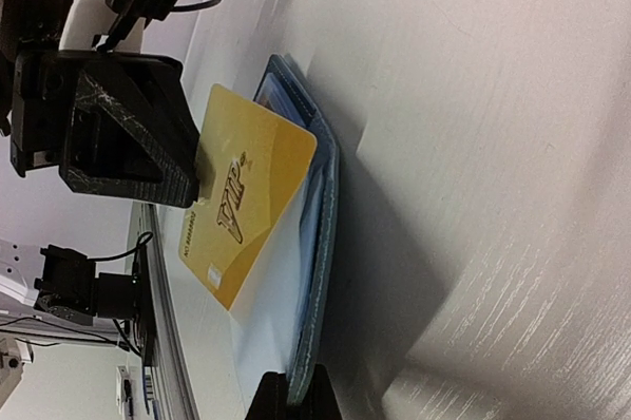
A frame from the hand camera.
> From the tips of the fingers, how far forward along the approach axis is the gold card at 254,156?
2.6 inches.
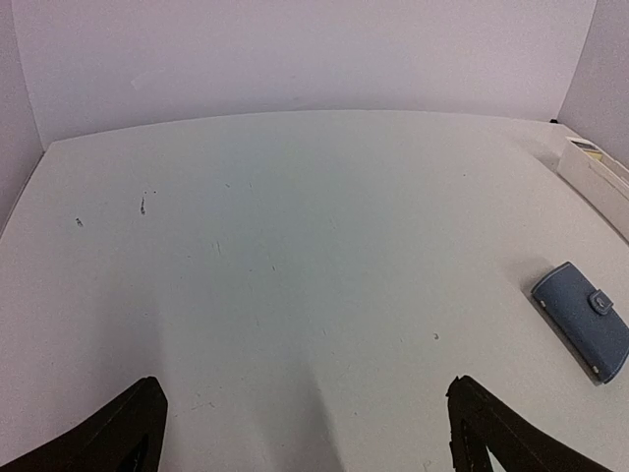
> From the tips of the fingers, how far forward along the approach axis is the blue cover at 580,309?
3.8 inches.
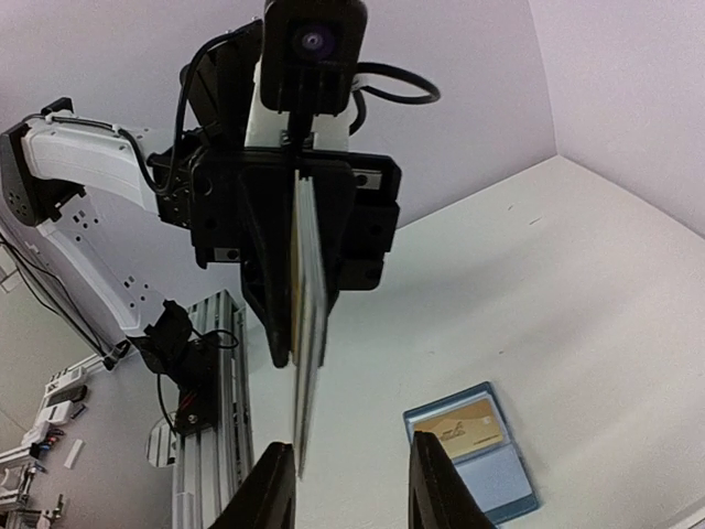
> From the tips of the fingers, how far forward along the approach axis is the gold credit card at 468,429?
6.9 inches.
